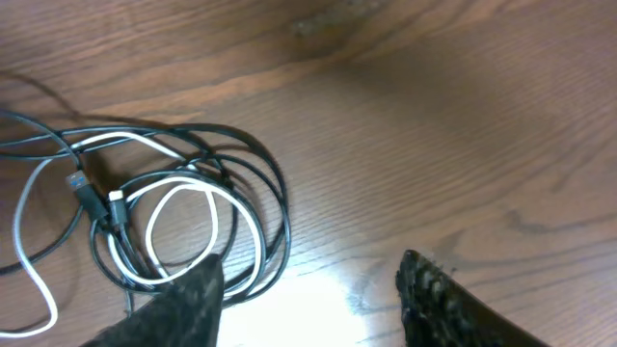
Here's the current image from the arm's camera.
### Depth reading at the surface at column 142, row 244? Use a full sentence.
The camera is separated from the surface at column 142, row 244 by 27.3 centimetres.

### Estimate how far the surface at column 142, row 244 lies from the surface at column 232, row 75 in the physical scene. Use a full sentence.
The 3D distance between the surface at column 232, row 75 and the surface at column 142, row 244 comes to 16.8 centimetres.

### From the camera, how far is the surface at column 573, row 321? Use a full sentence.
Relative to the camera, the surface at column 573, row 321 sits at a depth of 30.5 centimetres.

### Can you tell how far the surface at column 232, row 75 is from the camera? Use a full sentence.
The camera is separated from the surface at column 232, row 75 by 27.4 centimetres.

